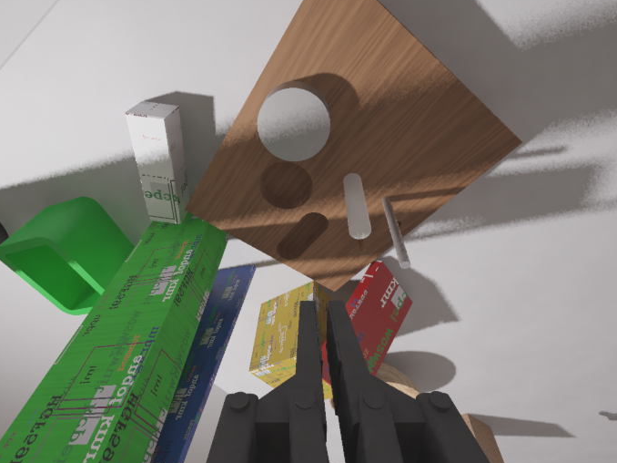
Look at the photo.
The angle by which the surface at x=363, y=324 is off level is 51 deg.
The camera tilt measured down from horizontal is 52 deg.
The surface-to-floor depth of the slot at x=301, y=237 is 0.6 in.
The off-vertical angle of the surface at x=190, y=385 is 10 deg.
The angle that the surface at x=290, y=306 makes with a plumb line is 0 deg.
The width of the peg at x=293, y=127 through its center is 1.6 in.
